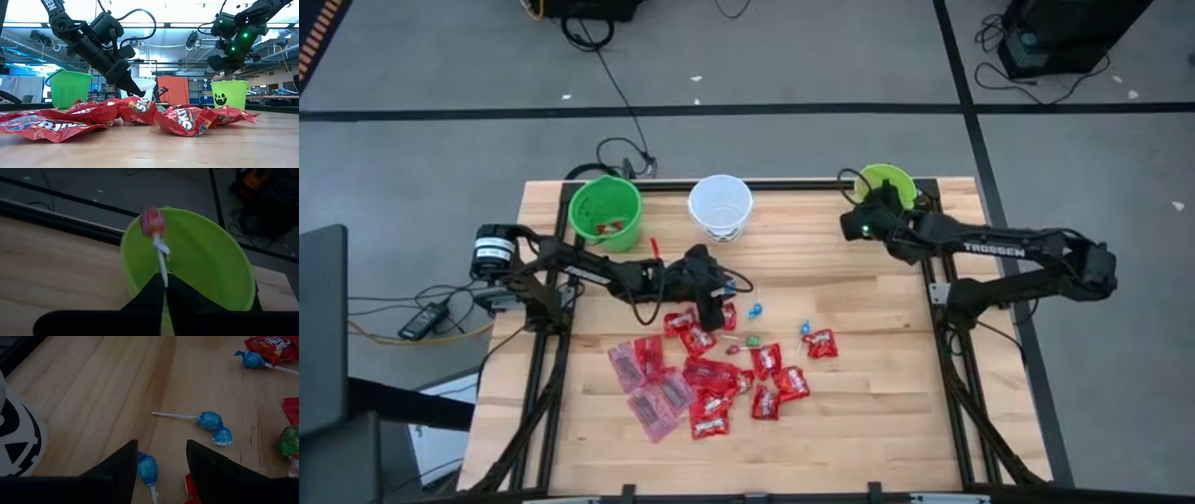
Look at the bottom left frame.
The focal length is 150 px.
With respect to the gripper, is the blue lollipop at (147, 469) located on the left or on the right? Tell me briefly.
Relative to the gripper, the blue lollipop at (147, 469) is on the left.
With respect to the gripper, is the white bucket at (16, 436) located on the left or on the right? Tell me briefly.
Relative to the gripper, the white bucket at (16, 436) is on the left.
how far ahead along the gripper direction is the white bucket at (16, 436)
Tell me briefly.
The approach depth from the fingertips to the white bucket at (16, 436) is about 3 centimeters.
